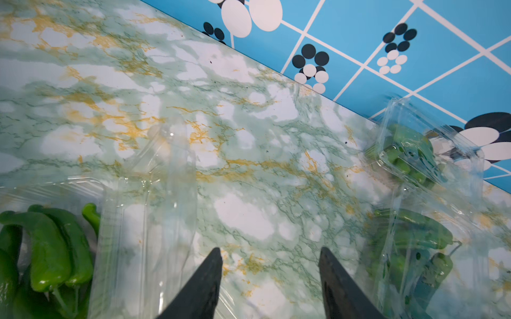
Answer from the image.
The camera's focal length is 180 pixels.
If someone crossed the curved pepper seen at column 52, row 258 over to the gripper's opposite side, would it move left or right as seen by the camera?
right
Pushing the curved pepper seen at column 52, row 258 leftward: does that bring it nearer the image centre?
no
